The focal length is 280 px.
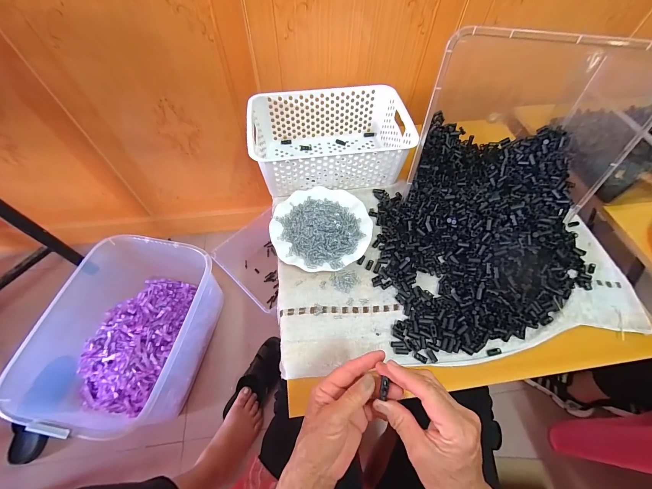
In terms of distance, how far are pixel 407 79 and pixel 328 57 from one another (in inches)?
8.15

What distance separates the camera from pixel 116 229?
1.01 m

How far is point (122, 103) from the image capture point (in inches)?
26.51

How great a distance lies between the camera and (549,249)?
0.48 meters

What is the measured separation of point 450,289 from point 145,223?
101.2 cm

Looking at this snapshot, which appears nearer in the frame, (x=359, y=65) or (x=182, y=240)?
(x=359, y=65)

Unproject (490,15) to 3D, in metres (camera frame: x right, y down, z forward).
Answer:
(0.350, -0.488, 0.600)

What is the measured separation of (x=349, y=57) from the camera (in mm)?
637

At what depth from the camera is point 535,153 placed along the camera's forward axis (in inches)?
20.88

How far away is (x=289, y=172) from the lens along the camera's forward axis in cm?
51.7

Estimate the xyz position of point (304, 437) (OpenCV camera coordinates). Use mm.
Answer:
(-23, 205, 299)

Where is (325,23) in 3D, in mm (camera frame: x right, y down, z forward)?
(-2, -451, 574)

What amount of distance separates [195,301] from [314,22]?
2.263 feet

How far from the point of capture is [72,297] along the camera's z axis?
0.89m

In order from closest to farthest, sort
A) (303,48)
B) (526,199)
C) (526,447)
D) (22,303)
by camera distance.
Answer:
(526,199) → (303,48) → (526,447) → (22,303)

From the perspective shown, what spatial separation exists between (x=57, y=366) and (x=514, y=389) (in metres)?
1.36

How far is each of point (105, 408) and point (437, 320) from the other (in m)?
0.90

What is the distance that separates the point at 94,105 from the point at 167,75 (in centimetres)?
20.3

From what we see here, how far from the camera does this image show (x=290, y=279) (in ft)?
1.59

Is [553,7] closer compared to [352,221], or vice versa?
[352,221]

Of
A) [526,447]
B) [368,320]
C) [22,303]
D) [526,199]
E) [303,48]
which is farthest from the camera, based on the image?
[22,303]

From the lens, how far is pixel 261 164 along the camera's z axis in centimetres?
50.0

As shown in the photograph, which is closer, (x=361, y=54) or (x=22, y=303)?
(x=361, y=54)
